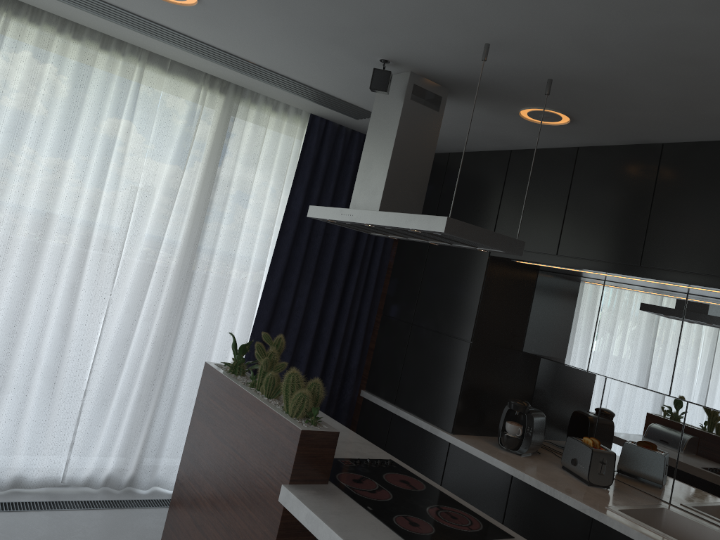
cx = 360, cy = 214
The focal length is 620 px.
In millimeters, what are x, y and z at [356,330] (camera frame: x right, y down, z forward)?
(-28, 850, 4570)

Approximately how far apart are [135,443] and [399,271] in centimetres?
206

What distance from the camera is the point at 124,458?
146 inches

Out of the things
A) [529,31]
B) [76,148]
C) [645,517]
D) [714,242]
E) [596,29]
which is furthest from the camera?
[76,148]

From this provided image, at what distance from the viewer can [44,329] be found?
3.41 meters

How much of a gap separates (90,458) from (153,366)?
60 centimetres

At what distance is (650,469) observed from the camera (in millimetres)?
3419

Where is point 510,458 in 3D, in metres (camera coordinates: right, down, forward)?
(0.85, 1.37, 3.50)

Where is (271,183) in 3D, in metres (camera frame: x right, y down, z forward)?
(-0.60, -0.21, 4.18)

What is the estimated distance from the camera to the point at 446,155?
441 cm

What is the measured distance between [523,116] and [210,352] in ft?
7.79

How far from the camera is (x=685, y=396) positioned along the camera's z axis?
125 inches

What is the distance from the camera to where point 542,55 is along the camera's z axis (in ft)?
7.82

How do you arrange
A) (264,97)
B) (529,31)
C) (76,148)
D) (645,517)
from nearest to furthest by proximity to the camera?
(529,31)
(645,517)
(76,148)
(264,97)

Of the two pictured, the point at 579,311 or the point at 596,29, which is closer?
the point at 596,29

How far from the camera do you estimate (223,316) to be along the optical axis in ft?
13.3

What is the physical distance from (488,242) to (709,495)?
1.97 meters

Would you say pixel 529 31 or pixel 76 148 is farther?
pixel 76 148

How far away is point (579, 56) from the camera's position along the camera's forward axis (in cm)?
232

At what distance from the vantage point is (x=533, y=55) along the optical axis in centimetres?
241

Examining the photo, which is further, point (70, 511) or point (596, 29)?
point (70, 511)

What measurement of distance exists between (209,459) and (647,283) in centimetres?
237

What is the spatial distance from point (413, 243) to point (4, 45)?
2.78 m
